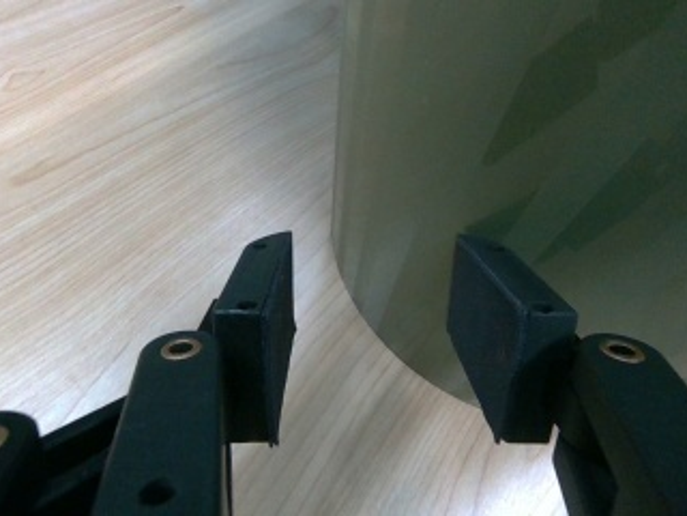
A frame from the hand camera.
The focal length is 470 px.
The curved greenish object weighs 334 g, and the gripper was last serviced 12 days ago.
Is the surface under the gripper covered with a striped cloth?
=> No, it is a bare surface with a light wood grain.
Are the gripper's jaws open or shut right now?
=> Open
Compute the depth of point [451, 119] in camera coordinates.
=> Roughly 0.10 m.
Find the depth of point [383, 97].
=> Roughly 0.11 m.
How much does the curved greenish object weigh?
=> 334 g
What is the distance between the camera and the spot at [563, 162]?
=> Roughly 0.09 m.
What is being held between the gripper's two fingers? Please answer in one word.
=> Nothing
